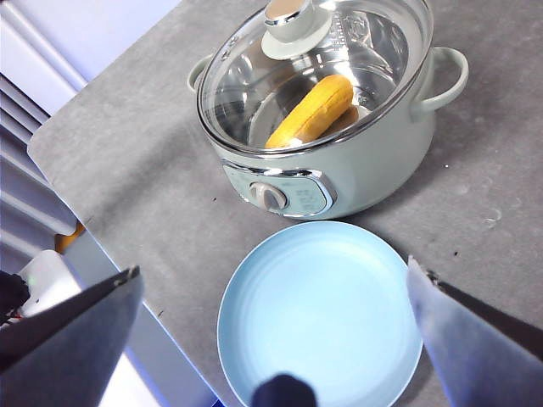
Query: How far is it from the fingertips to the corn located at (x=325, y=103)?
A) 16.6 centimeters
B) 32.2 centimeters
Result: B) 32.2 centimeters
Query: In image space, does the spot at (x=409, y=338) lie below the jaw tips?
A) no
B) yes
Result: B) yes
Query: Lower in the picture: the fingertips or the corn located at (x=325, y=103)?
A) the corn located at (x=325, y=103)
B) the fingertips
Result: B) the fingertips
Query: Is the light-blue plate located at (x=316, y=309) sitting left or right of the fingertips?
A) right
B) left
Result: A) right
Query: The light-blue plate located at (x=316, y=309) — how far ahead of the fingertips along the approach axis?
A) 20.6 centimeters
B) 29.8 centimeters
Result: A) 20.6 centimeters
